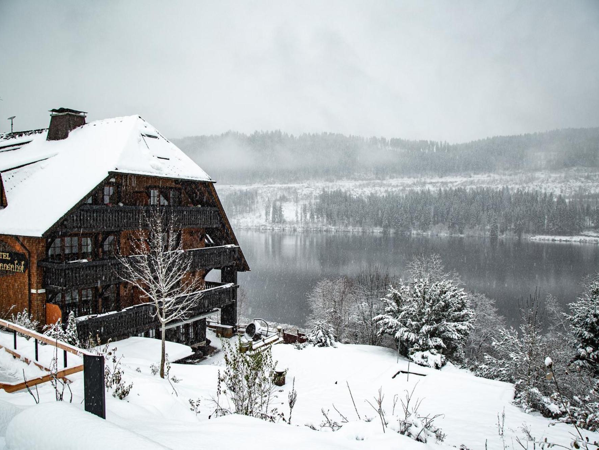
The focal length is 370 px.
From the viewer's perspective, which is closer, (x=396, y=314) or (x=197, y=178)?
(x=197, y=178)

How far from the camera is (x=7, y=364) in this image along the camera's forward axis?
8.20m

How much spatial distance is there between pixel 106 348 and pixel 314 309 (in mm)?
35643

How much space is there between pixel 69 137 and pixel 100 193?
4.92 meters

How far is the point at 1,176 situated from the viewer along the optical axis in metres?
16.0

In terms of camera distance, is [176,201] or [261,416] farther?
[176,201]

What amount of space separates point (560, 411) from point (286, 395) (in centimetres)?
867

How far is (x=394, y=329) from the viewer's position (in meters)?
23.9

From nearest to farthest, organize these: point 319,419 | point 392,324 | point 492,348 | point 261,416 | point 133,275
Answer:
1. point 261,416
2. point 319,419
3. point 133,275
4. point 392,324
5. point 492,348

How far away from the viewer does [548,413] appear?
1251cm

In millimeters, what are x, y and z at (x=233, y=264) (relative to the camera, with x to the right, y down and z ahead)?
(-3928, 2346, 22079)

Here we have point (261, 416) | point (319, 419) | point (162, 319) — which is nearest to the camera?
point (261, 416)

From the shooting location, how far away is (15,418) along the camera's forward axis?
3357 millimetres

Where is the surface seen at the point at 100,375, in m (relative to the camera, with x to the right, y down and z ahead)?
(-2.18, 1.65, 4.10)

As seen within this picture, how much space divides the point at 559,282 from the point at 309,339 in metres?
48.9

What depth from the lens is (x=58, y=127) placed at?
63.3 feet

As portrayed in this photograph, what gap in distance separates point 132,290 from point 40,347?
8.84m

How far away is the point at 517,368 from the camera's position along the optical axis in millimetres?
19443

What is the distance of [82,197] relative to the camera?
14.6 metres

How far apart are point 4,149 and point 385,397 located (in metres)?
22.4

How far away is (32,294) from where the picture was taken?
1473 centimetres

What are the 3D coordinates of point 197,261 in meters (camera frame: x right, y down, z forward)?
(-5.32, 1.92, 19.47)
